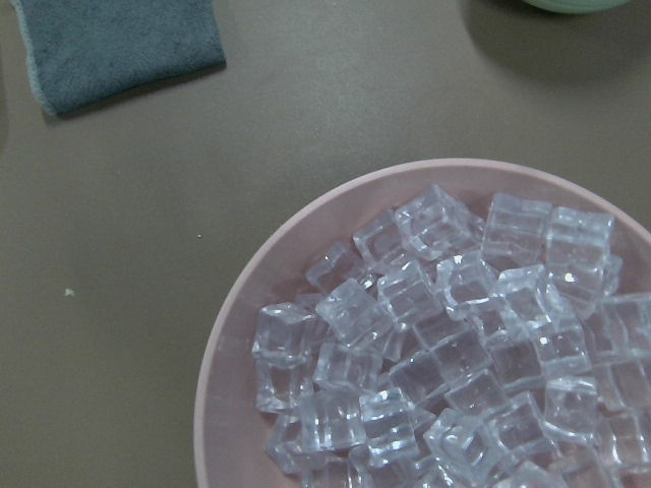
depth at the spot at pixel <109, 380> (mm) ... 270
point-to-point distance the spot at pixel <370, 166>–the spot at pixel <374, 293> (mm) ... 103
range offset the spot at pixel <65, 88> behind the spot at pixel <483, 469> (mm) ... 92
